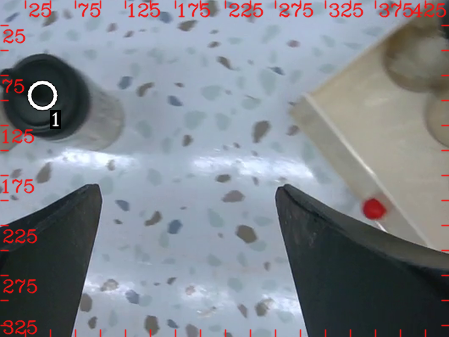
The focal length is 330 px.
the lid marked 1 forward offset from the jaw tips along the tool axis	10.0 centimetres
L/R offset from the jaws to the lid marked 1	left by 10.3 centimetres
